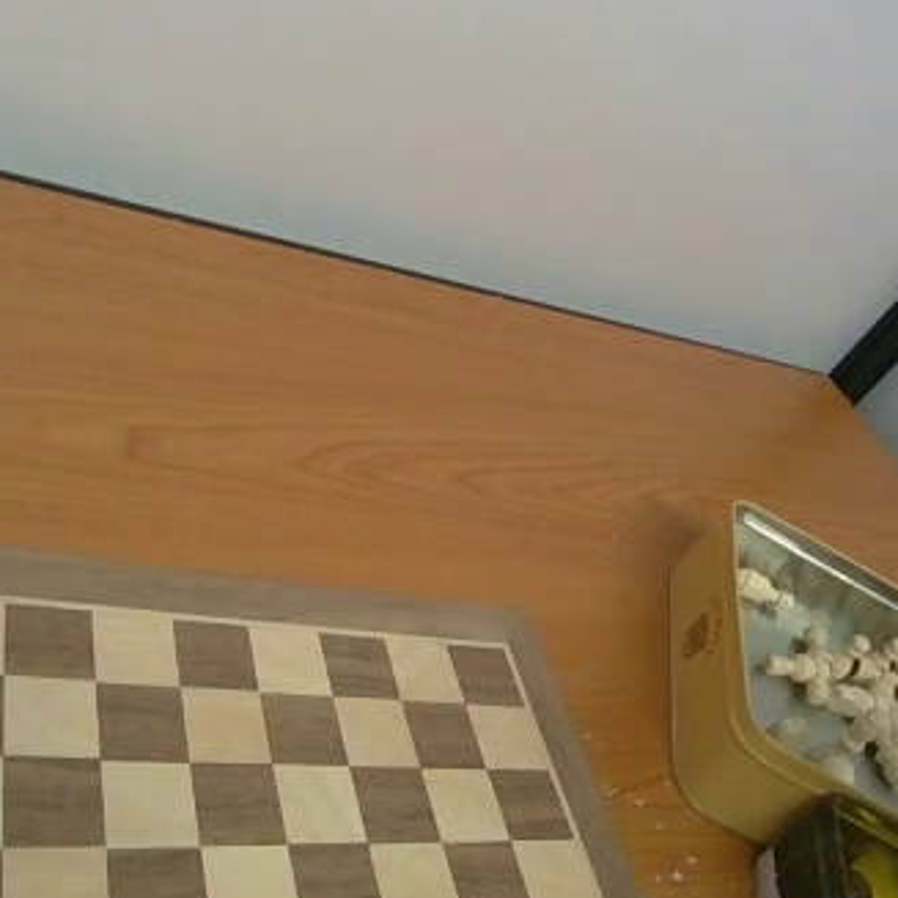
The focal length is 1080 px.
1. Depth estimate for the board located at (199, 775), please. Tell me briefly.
36.1 cm or so.
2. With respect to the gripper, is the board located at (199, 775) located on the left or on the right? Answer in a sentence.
It's left for the board located at (199, 775).
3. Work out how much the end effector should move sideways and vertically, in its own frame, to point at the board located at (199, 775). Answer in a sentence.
Shift 7.3 cm left and 19.7 cm down.
